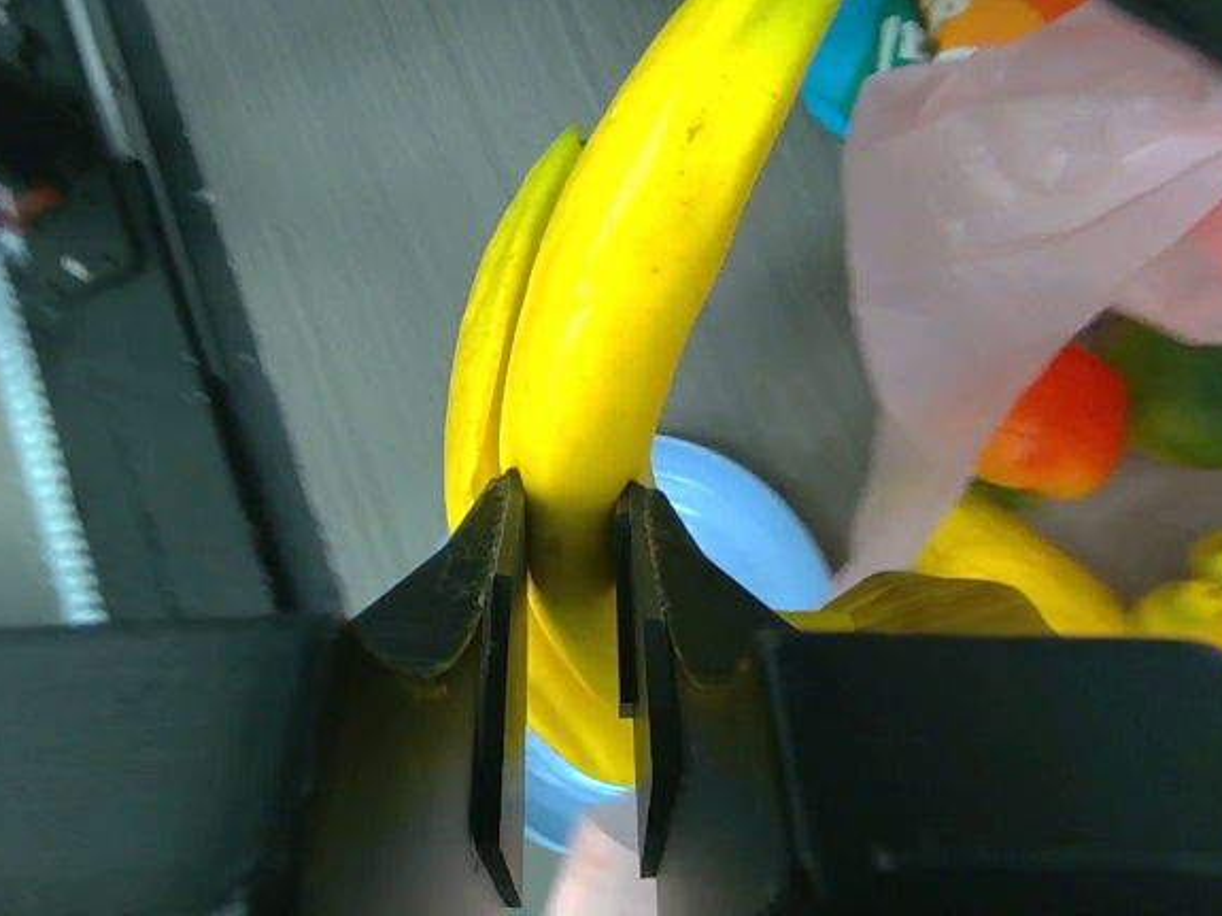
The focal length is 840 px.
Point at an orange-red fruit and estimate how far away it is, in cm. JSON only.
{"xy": [1057, 423], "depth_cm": 31.9}
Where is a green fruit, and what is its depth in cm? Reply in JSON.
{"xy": [1193, 389], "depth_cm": 31.8}
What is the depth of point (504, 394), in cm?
14.4
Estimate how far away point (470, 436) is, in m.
0.153
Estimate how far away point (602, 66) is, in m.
0.431
